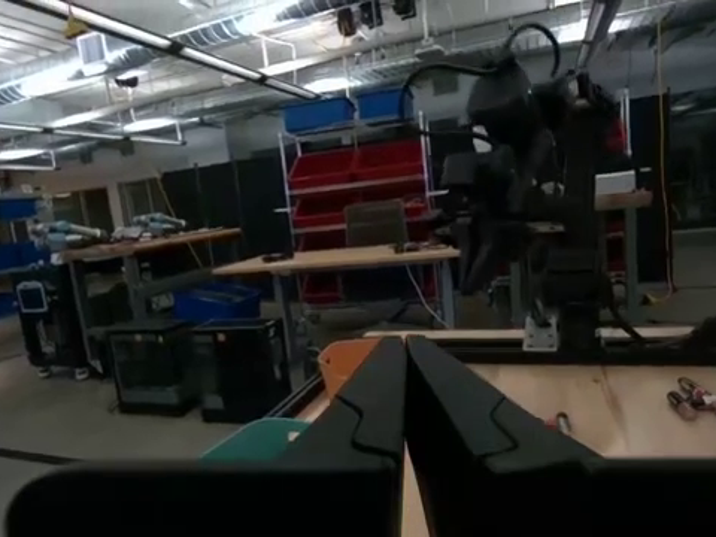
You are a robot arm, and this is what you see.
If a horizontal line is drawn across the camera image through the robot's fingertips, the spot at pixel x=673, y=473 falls below it.
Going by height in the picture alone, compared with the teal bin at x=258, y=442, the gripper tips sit higher.
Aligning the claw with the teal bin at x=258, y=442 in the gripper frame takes 0.111 metres left and 0.275 metres down.
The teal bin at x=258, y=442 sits 0.426 metres from the gripper's fingertips.
